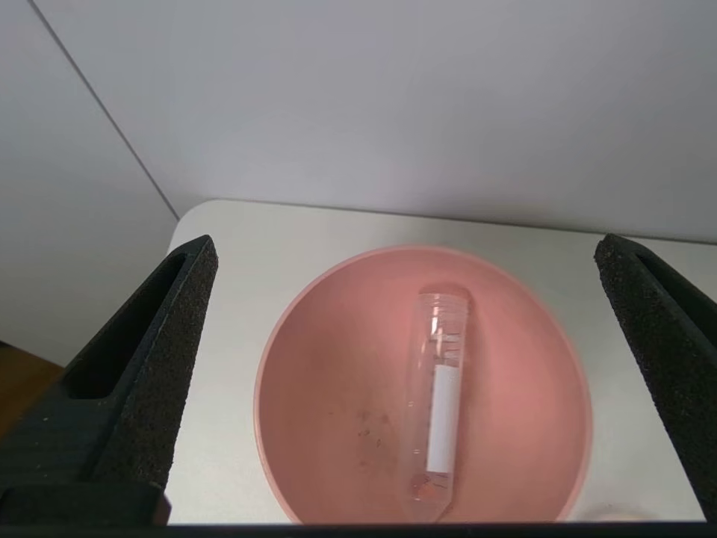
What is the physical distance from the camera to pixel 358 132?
0.885 ft

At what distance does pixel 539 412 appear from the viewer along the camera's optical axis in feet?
0.771

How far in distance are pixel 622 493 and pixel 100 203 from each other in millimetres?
396

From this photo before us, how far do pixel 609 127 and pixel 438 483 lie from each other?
0.205m

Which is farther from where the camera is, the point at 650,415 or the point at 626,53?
the point at 650,415

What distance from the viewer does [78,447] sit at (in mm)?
65

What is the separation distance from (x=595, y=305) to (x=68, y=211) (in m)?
0.393

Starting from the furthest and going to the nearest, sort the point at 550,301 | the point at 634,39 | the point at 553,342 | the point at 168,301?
the point at 550,301 → the point at 553,342 → the point at 634,39 → the point at 168,301

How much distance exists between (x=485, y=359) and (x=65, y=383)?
0.230 metres

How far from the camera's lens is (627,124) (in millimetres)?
242

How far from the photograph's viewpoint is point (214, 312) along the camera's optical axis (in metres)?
0.319

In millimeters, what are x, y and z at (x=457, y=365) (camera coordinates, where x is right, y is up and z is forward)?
(55, -53, 264)

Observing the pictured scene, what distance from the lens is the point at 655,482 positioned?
266 millimetres

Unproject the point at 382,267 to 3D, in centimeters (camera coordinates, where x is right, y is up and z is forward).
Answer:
(1.3, 0.1, 25.8)

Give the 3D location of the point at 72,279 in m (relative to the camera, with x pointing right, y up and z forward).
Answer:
(-0.301, -0.011, 0.512)

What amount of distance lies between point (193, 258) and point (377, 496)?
0.652 ft

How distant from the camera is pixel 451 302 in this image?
0.888 feet

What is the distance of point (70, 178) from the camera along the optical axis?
33.5 centimetres

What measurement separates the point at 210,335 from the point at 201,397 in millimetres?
39

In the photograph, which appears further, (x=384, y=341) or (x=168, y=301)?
(x=384, y=341)

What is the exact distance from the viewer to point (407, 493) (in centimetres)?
25.4

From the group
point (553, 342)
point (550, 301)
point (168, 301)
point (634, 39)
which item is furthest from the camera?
point (550, 301)

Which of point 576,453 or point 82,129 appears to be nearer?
point 576,453
